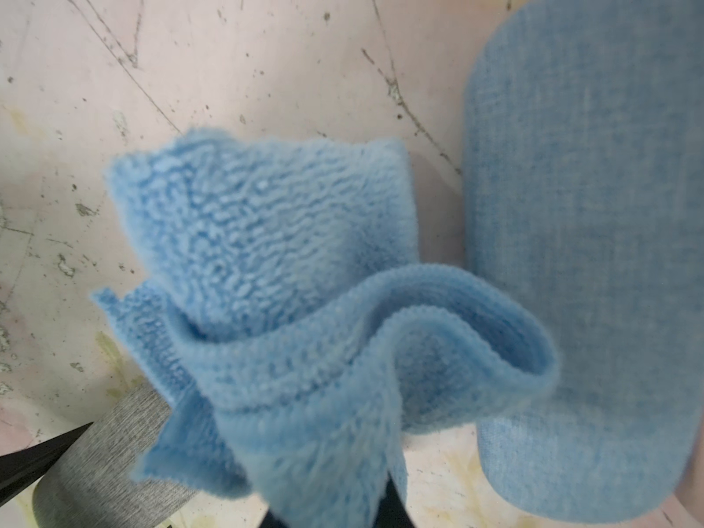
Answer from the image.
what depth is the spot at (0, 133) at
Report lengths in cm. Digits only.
13.8

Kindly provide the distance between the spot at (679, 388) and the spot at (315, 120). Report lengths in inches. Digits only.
5.4

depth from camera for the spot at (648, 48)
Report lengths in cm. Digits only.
7.2

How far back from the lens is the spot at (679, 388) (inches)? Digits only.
3.5

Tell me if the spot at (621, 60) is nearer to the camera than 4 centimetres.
no

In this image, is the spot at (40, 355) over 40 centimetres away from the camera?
no

